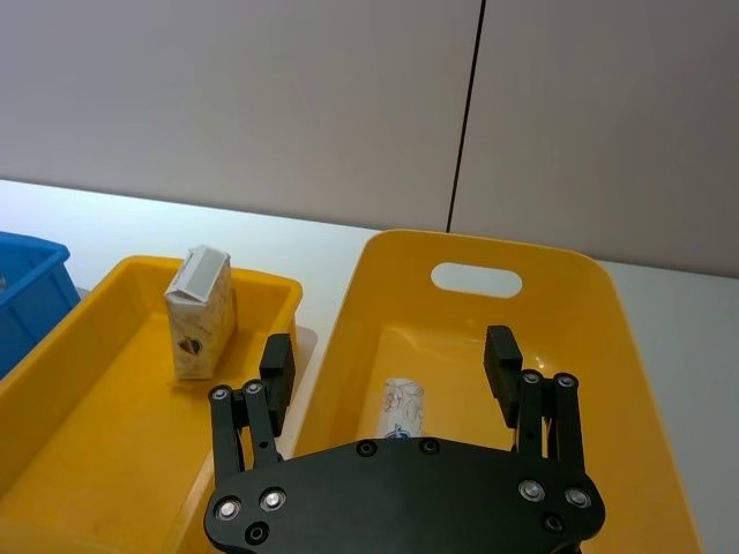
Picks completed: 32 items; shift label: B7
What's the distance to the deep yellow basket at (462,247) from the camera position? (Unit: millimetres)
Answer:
approx. 403 millimeters
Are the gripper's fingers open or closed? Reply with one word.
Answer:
Open
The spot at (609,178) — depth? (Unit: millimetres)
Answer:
approx. 499 millimeters
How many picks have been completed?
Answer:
32 items
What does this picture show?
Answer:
A black two-fingered gripper reaches over a yellow bin holding a pale patterned object, with another yellow bin holding a carton and part of a blue bin to the left, all on a white surface.
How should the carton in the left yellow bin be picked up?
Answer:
Gently by its sides, without squeezing hard.
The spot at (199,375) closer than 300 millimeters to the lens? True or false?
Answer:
false
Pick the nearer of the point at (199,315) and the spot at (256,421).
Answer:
the spot at (256,421)
